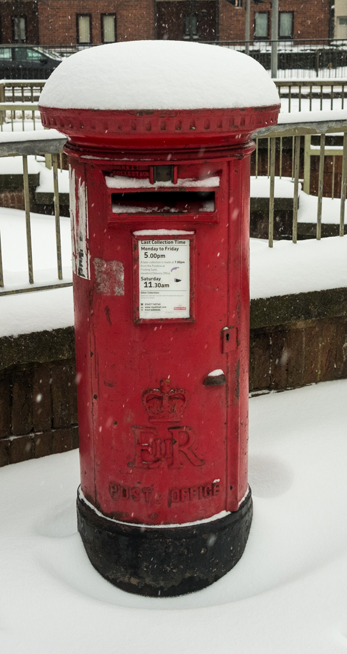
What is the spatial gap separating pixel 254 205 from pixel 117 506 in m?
6.87

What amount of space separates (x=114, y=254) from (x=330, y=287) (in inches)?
75.8

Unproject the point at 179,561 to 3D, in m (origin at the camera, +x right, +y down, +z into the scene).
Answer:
(0.03, 0.92, 2.70)

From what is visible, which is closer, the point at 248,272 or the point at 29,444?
the point at 248,272

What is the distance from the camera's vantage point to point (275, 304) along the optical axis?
3830 mm

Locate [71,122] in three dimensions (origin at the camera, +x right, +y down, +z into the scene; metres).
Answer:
(-0.34, -0.67, 2.24)

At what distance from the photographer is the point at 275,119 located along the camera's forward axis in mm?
2410

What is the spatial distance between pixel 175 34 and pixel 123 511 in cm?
3394

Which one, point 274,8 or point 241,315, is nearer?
point 241,315

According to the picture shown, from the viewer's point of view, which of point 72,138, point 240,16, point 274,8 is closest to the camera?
point 72,138

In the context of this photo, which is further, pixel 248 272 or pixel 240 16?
pixel 240 16

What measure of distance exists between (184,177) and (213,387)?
2.59 feet

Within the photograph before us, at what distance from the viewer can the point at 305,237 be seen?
8.12 m

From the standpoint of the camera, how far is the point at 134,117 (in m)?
2.12

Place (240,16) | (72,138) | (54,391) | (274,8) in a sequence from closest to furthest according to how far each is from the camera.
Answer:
(72,138), (54,391), (274,8), (240,16)

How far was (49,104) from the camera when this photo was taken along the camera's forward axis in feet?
7.61

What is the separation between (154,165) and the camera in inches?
89.4

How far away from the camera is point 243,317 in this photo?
8.59ft

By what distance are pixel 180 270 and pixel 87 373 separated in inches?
22.5

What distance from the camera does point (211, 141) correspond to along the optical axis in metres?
2.29

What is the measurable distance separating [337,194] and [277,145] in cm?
193

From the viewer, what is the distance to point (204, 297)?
2.45 metres

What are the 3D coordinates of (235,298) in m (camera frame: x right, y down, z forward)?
(0.23, -0.11, 2.54)
